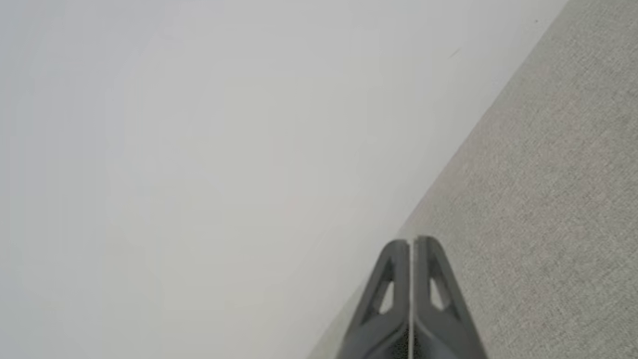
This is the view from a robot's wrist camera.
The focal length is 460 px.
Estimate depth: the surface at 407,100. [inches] Approx. 24.3 in.
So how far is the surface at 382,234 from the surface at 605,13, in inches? Approx. 17.9 in.
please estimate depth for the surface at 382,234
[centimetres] Approx. 68.8 cm.
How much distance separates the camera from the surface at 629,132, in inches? Approx. 8.4 in.
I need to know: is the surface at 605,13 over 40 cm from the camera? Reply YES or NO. NO.
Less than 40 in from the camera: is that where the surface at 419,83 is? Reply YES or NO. YES.
